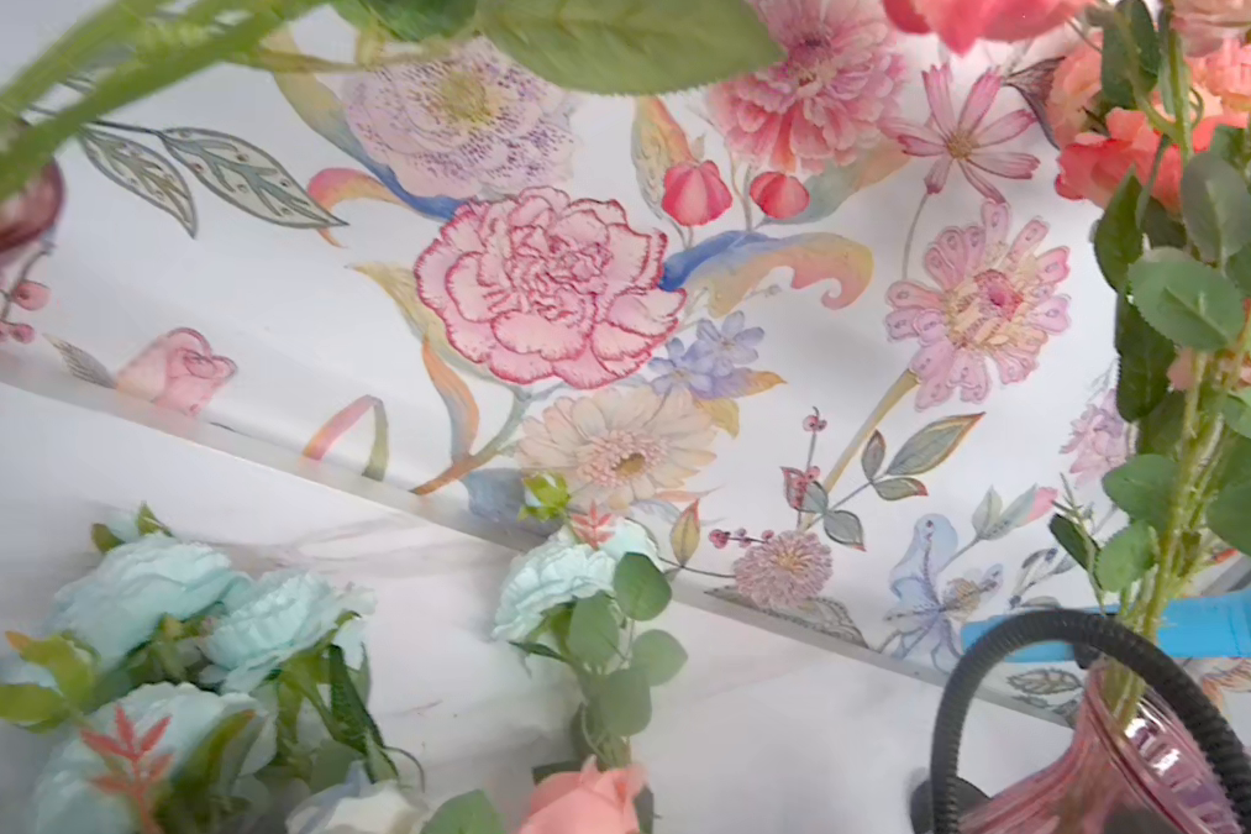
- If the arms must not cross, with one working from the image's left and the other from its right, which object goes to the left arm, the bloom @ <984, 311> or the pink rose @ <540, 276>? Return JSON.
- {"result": "the pink rose"}
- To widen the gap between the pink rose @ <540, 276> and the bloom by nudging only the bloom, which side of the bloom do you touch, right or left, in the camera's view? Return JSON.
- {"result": "left"}
